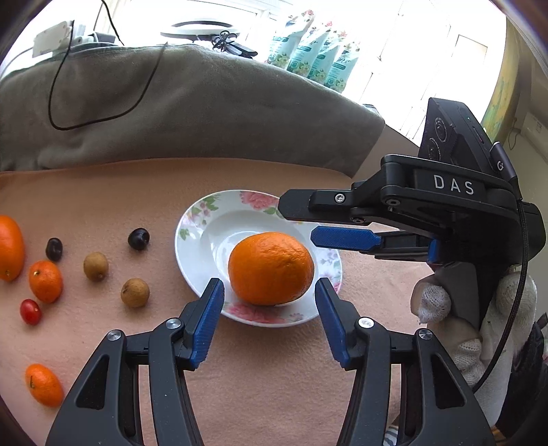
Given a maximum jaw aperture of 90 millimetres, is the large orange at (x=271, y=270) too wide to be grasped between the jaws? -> nope
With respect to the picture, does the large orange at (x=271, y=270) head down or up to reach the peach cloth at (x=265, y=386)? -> down
